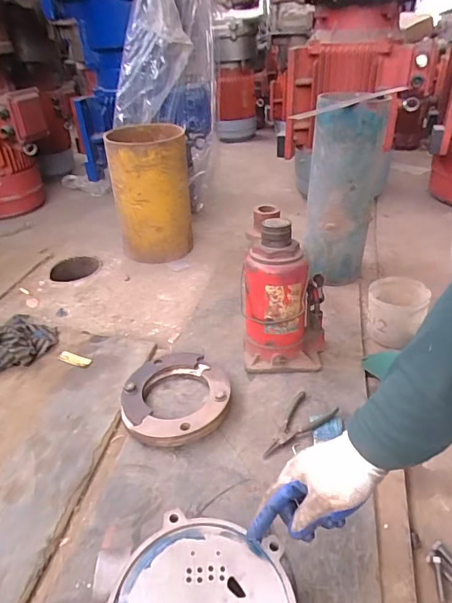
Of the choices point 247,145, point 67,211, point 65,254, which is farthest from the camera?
point 247,145

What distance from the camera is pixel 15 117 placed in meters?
1.335

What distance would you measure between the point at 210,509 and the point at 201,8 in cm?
126.8

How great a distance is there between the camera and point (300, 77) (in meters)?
1.392

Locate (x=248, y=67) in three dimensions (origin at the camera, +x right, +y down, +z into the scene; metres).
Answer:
(0.119, -1.235, 2.202)

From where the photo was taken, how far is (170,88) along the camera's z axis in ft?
4.071

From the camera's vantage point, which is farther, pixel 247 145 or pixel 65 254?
pixel 247 145

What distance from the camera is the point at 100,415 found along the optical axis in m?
0.740

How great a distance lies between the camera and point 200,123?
1.297 m

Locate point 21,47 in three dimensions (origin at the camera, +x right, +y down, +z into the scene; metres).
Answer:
(-0.777, -0.967, 1.585)

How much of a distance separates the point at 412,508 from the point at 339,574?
0.151m

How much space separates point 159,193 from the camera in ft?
3.651

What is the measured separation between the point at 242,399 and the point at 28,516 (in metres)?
0.371

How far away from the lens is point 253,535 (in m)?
0.472

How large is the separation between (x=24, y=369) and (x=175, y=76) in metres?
0.911

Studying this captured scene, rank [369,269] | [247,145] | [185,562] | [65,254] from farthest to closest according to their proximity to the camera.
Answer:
[247,145]
[65,254]
[369,269]
[185,562]

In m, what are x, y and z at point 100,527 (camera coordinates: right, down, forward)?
(-0.173, 0.312, 0.577)

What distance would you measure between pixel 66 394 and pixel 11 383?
0.129 metres

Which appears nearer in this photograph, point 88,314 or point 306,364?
point 306,364

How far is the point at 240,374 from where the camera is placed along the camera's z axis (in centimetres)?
80.5

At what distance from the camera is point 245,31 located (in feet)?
6.932

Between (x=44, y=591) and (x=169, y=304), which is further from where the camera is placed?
(x=169, y=304)

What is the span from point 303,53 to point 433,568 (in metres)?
1.397
